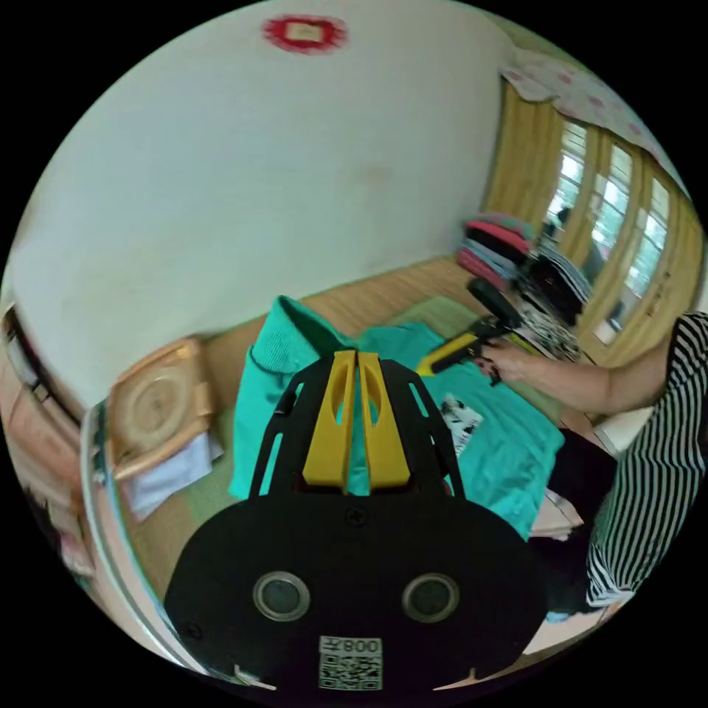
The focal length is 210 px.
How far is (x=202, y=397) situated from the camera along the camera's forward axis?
14.87 inches

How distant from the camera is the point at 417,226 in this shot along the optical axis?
94.1 cm

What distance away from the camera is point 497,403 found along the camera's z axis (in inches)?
20.55

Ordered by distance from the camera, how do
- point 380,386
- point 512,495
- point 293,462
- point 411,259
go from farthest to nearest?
point 411,259
point 512,495
point 380,386
point 293,462

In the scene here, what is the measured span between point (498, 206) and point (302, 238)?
1.492m

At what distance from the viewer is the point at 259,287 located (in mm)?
649

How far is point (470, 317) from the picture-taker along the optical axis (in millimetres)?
806

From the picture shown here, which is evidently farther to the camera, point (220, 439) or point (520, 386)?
point (520, 386)

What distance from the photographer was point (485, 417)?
1.608 feet

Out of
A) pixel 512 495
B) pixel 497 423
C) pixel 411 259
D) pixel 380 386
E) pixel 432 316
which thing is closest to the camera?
pixel 380 386

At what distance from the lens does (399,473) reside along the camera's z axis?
62 mm

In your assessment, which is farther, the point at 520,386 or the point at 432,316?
the point at 432,316

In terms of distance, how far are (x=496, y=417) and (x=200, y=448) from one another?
2.440 feet

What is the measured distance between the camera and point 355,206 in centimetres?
67.1

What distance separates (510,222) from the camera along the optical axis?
835 millimetres

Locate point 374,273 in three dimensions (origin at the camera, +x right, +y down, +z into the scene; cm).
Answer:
(8.9, -43.2, 98.0)

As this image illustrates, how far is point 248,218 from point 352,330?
1.575ft

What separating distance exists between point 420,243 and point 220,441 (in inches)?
49.99

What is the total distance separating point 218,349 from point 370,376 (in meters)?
0.646

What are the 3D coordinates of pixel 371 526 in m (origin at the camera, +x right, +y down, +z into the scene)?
(0.004, 0.043, 0.044)

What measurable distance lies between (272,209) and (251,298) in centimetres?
30.6

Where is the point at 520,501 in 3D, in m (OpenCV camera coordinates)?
(0.378, 0.323, 0.319)

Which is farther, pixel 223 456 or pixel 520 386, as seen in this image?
pixel 520 386
